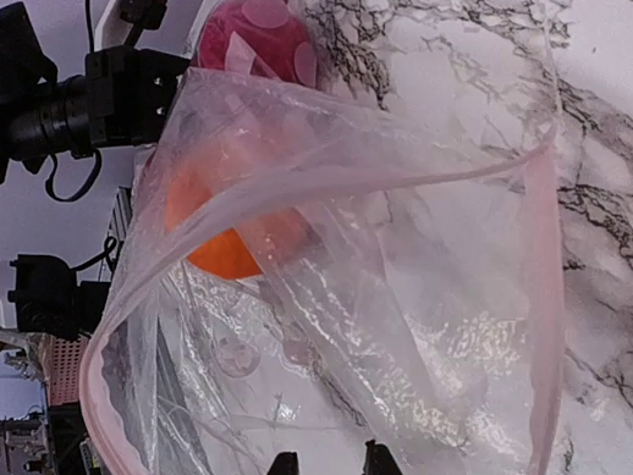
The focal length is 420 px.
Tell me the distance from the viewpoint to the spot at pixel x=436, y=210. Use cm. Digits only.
16.5
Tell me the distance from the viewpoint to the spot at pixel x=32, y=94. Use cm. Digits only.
25.9
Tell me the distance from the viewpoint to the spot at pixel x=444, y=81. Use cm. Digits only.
16.7
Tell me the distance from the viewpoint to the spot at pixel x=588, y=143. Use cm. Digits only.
11.8
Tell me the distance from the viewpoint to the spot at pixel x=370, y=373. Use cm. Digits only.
18.2
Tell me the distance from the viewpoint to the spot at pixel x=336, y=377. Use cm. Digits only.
19.7
